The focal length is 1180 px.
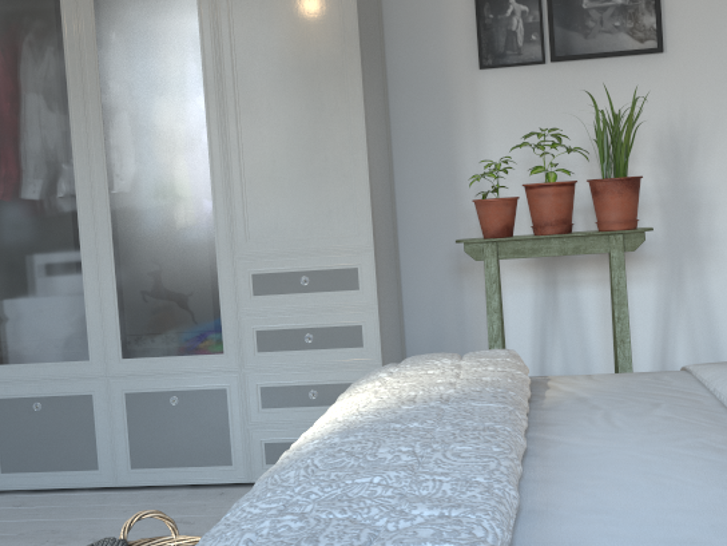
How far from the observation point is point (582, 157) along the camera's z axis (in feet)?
14.7

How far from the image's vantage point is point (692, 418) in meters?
1.97

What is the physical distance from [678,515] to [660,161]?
3.20 meters

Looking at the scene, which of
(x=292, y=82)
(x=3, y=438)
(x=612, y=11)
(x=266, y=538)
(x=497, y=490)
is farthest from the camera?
(x=612, y=11)

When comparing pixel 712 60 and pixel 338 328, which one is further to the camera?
pixel 712 60

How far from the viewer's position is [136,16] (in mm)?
6873

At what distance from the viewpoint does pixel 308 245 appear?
12.9ft

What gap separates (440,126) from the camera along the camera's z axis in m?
4.56

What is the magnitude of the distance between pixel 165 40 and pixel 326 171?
3115 mm

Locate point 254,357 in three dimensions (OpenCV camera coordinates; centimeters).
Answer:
(-37, 28, 398)

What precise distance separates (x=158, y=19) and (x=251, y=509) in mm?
5813

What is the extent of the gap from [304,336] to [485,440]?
2.34 m

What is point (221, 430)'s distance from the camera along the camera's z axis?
158 inches

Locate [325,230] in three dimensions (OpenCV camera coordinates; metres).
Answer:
(-0.13, -0.14, 3.91)

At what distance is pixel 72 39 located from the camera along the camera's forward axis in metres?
3.99

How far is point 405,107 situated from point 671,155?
3.35 ft

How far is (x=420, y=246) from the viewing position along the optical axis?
15.1 ft

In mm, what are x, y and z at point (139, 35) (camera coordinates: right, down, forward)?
(-1284, -1361, 6769)

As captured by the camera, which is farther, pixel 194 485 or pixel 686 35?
pixel 686 35

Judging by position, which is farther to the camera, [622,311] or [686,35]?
[686,35]

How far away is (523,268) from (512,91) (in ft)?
2.22

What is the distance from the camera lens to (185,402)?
403 cm

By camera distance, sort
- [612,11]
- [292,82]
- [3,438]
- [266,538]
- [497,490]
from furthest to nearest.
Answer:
[612,11], [3,438], [292,82], [497,490], [266,538]
